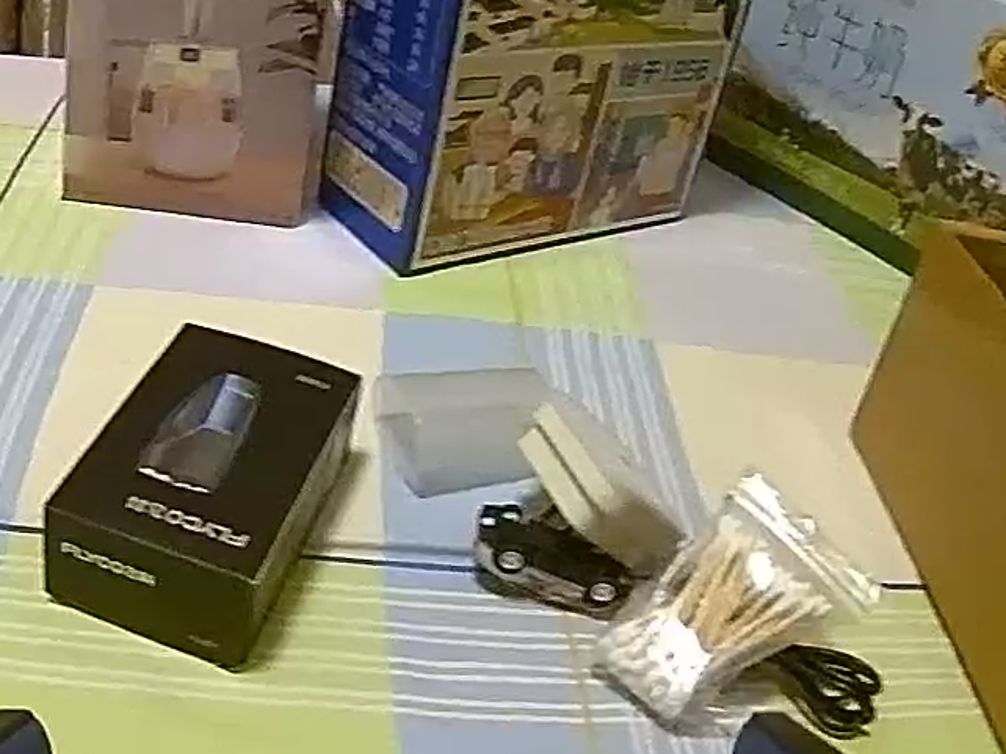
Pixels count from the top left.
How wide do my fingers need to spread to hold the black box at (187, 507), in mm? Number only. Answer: 84
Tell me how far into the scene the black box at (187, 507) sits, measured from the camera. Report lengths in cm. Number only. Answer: 39.2
